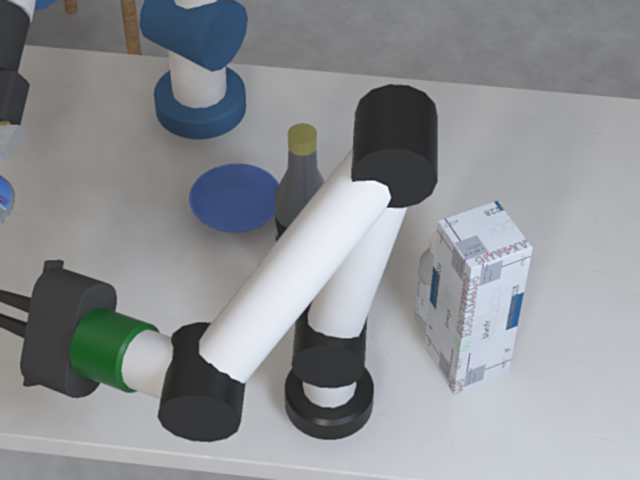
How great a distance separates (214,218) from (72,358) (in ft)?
1.389

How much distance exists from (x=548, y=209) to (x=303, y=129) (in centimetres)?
38.7

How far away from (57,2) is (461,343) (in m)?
1.922

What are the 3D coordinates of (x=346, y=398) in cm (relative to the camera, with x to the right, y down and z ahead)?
(2.7, 16.3, 137.9)

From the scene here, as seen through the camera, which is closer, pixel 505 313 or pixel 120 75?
pixel 505 313

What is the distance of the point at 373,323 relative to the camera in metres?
1.496

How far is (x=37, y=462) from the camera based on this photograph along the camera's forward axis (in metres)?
2.231

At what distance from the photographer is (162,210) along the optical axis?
1606 mm

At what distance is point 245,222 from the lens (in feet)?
5.214

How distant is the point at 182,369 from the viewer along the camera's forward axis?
1136 millimetres

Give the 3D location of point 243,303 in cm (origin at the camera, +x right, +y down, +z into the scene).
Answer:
(-6.5, 5.4, 113.4)

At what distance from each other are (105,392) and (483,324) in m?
0.408

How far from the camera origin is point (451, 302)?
53.25 inches

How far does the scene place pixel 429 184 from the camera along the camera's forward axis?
1.107 metres

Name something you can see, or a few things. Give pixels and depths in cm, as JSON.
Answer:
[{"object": "bowl", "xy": [234, 197], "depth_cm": 161.6}]

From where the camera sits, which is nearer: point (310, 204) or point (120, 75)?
point (310, 204)

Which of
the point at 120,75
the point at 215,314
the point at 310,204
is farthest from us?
the point at 120,75

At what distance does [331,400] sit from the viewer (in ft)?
4.497
